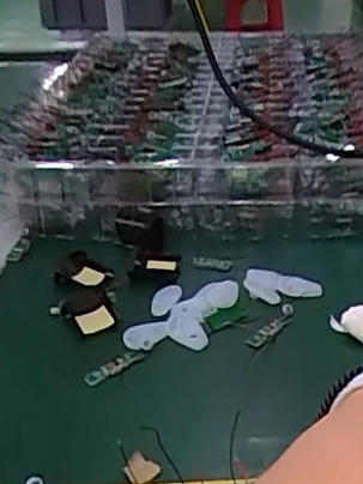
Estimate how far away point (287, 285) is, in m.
0.543
